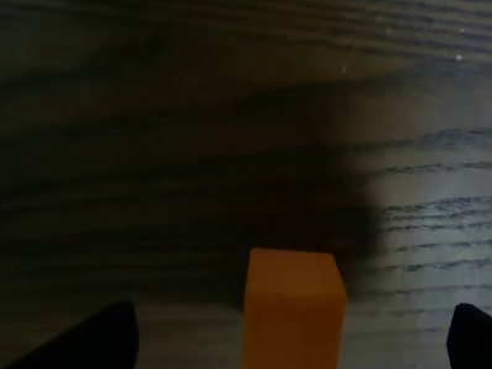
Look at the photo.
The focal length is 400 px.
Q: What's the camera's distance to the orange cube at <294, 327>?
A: 10 cm.
